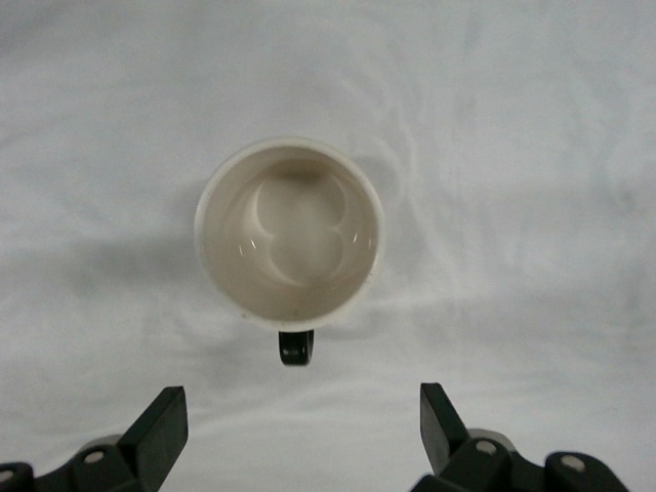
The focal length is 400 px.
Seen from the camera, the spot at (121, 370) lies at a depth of 32.3 cm.
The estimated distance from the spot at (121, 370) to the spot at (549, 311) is 33.4 cm.
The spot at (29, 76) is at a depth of 28.9 cm.
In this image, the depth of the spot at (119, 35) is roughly 28.0 cm.
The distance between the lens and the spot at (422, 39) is 26.1 cm.
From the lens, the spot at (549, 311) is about 27.7 cm away.
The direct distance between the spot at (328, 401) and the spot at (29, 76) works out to 32.5 cm.
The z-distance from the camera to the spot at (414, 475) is 29.7 cm.
